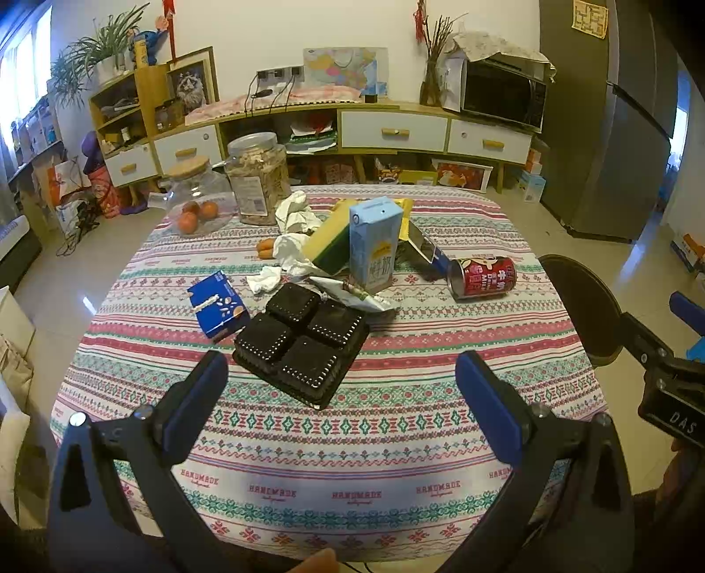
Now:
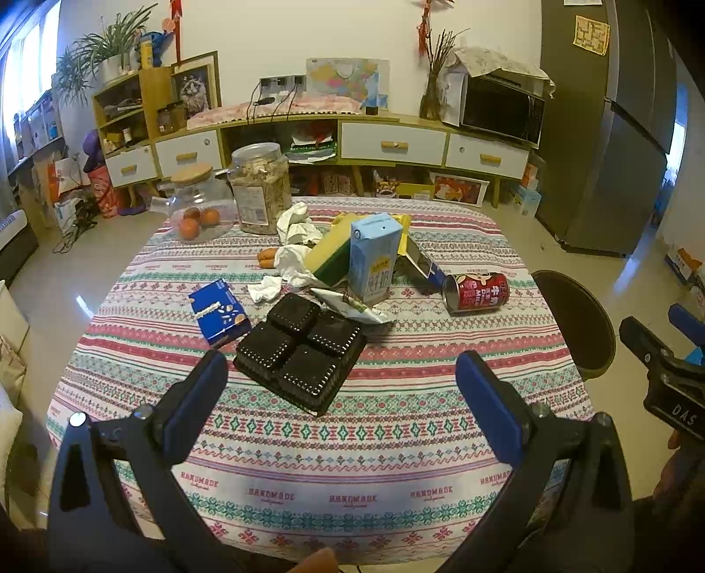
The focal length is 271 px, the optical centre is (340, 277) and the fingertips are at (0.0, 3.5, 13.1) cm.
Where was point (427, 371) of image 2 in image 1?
[432, 360]
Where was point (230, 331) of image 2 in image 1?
[228, 324]
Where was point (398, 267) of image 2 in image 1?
[400, 253]
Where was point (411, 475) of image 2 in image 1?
[417, 470]
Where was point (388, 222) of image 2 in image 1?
[388, 205]
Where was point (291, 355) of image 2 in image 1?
[291, 347]
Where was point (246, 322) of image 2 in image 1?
[245, 314]
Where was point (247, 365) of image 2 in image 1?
[246, 358]
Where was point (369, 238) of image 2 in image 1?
[368, 223]
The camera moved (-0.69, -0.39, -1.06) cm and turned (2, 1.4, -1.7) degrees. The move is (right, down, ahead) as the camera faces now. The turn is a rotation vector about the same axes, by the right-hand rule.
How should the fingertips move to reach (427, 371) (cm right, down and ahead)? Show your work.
In image 1: (432, 360)
Lens distortion: small
With the camera's turn undone = (432, 360) rotated by (-2, -1.4, 1.7) degrees = (423, 372)
Parallax in x = 423 - 427 = -4 px, too small to triangulate
Depth by eye ≈ 27.7 cm
Right of the camera ≈ 9.7 cm
Down from the camera ≈ 10.5 cm
Offset = (right, down, depth) - fingertips = (9.7, 10.5, 27.7) - (0.0, 3.5, 13.1) = (9.7, 7.0, 14.6) cm
Between the fingers? no
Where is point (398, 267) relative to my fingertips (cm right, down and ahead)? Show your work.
In image 1: (400, 253)
Lens distortion: small
With the camera's turn undone = (400, 253) rotated by (-2, -1.4, 1.7) degrees = (393, 264)
Parallax in x = 393 - 398 = -5 px, too small to triangulate
Depth by eye ≈ 38.1 cm
Right of the camera = (x - centre x) × depth / focal length = (398 - 340) × 38.1 / 271 = 8.2 cm
Down from the camera = (y - centre y) × depth / focal length = (267 - 277) × 38.1 / 271 = -1.4 cm
Offset = (right, down, depth) - fingertips = (8.2, -1.4, 38.1) - (0.0, 3.5, 13.1) = (8.2, -4.9, 25.0) cm
Between the fingers? no
